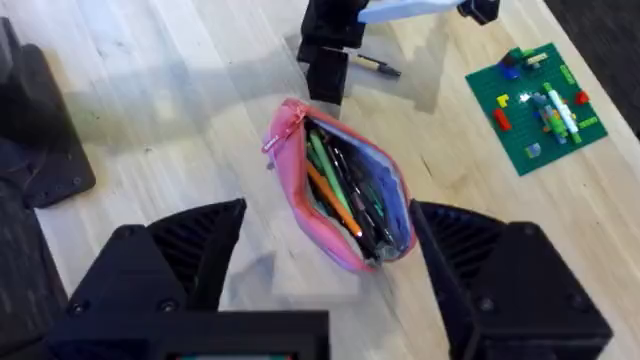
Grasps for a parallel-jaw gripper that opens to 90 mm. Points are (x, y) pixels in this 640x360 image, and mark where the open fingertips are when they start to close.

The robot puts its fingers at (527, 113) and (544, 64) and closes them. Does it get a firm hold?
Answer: No

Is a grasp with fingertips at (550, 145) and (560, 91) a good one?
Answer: Yes

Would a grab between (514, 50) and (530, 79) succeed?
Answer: Yes

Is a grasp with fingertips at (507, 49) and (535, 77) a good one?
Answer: Yes

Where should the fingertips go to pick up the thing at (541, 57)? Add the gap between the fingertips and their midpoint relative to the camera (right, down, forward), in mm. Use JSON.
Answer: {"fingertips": [[498, 50], [535, 79]], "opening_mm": 67, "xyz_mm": [280, -160, 532]}

